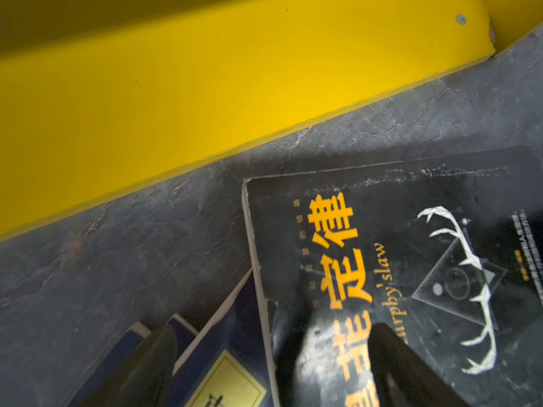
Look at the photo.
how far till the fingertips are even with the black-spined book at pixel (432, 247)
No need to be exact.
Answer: Roughly 6 cm
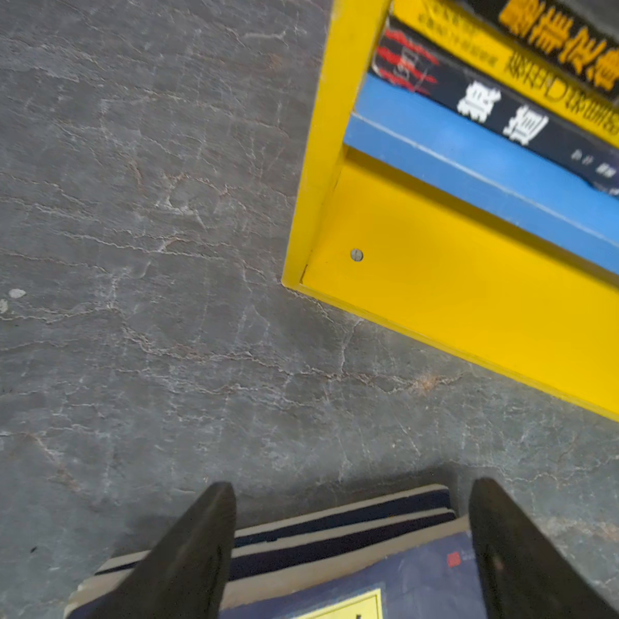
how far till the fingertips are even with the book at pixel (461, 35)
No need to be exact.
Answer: Roughly 6 cm
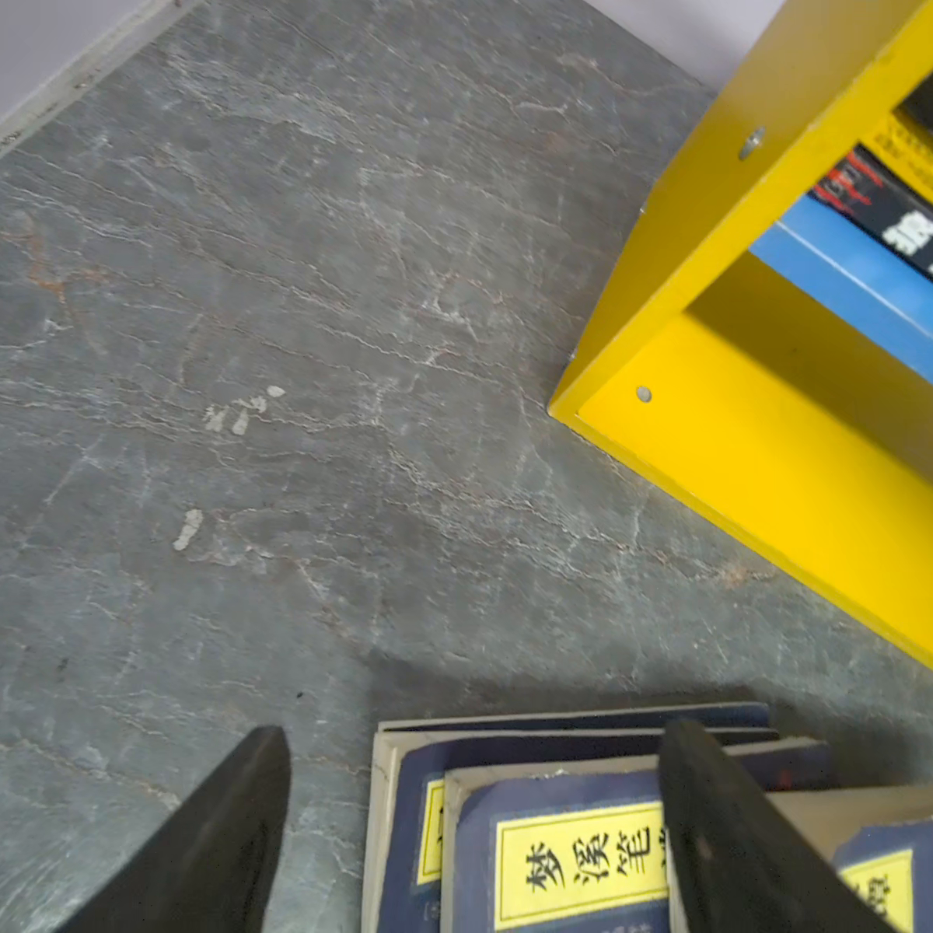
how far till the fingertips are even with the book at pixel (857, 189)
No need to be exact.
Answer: Roughly 11 cm
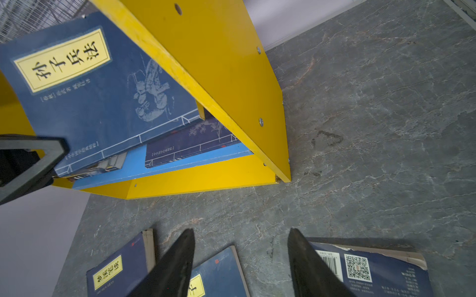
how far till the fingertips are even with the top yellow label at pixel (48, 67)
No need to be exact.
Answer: Roughly 12 cm
